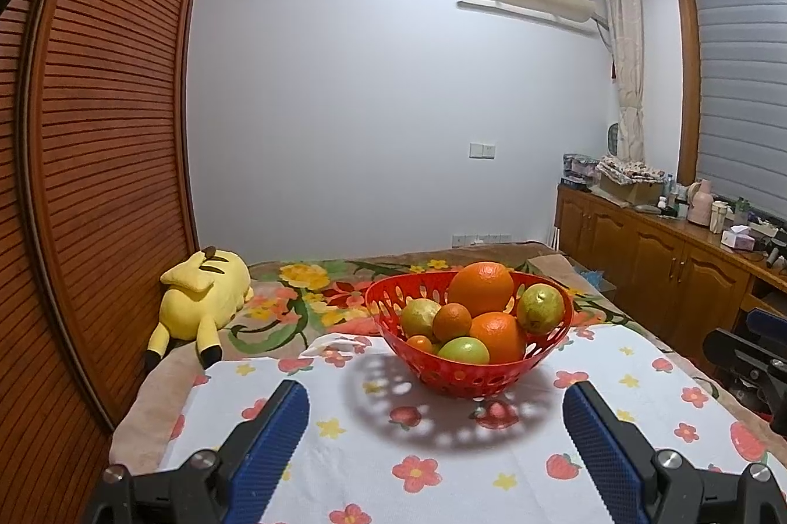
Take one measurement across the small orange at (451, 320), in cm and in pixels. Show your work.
Actual size ≈ 4.4 cm
Edges: (432, 328), (470, 314)
Size in the image = √((470 − 432)² + (328 − 314)²) = 40 px
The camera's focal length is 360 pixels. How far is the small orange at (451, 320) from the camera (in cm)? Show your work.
Distance from the camera = focal length × actual size ÷ size in the image = 360 × 4.4 ÷ 40 = 39.6 cm
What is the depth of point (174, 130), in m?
0.85
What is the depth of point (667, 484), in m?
0.06
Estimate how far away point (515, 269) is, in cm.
147.5
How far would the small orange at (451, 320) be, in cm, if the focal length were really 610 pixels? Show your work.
Distance from the camera = focal length × actual size ÷ size in the image = 610 × 4.4 ÷ 40 = 67.1 cm
